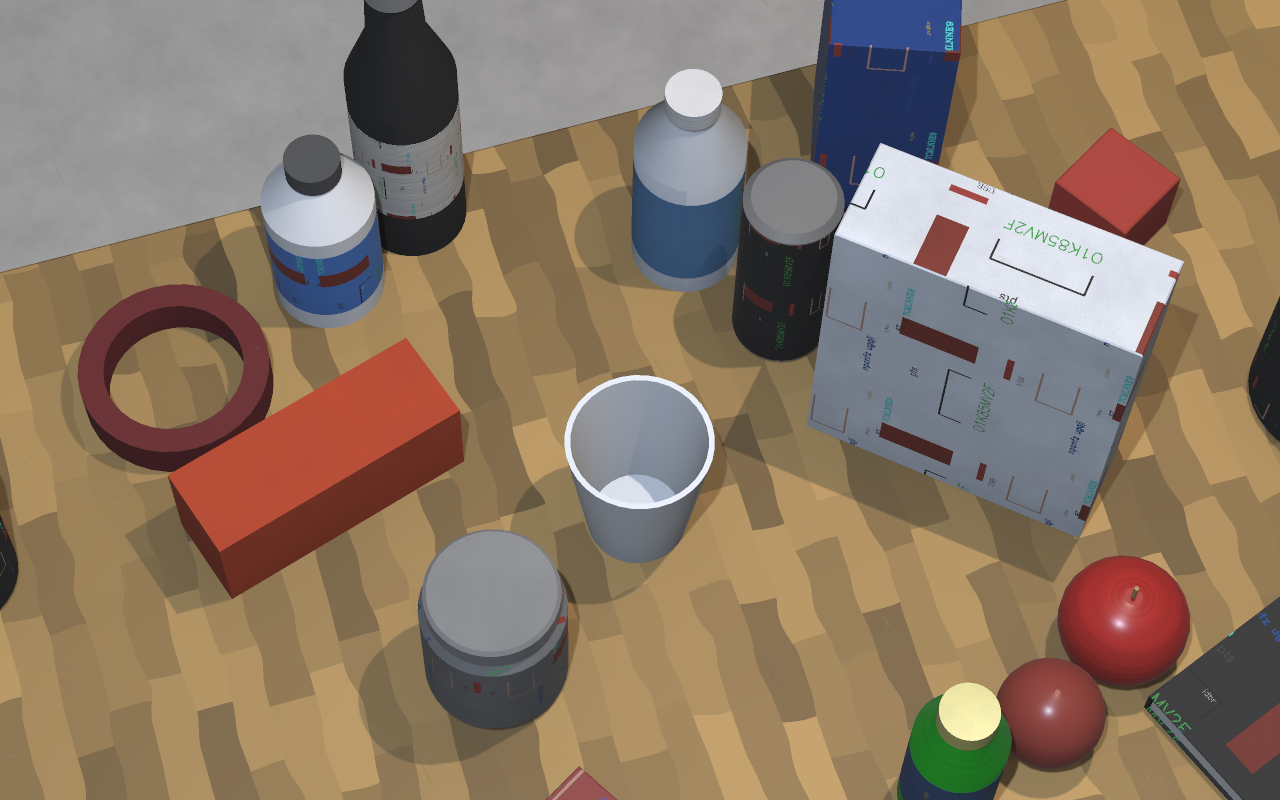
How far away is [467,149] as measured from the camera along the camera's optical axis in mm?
2741

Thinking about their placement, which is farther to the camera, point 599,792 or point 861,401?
point 861,401

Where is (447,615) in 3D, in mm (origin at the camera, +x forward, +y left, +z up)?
(1438, 95, -106)

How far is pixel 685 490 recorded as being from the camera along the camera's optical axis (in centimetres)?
147.9

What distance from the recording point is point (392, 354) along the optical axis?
1548 millimetres

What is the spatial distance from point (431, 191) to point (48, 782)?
0.376 metres

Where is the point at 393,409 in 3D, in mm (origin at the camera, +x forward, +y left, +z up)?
(1533, 130, -5)

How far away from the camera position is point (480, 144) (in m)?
2.744

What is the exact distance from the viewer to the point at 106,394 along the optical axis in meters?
1.574

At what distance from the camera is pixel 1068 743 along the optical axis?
1.467 meters

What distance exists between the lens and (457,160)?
1592 mm

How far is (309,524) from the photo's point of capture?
60.29 inches

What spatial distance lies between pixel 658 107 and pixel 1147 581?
0.357 metres

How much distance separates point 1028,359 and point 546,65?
1.411 meters

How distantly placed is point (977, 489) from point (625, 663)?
0.214 m

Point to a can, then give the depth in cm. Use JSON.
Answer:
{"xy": [785, 257], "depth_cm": 151.4}

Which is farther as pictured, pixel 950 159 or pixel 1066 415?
pixel 950 159

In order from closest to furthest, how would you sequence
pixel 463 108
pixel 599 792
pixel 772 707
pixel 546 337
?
pixel 599 792 < pixel 772 707 < pixel 546 337 < pixel 463 108
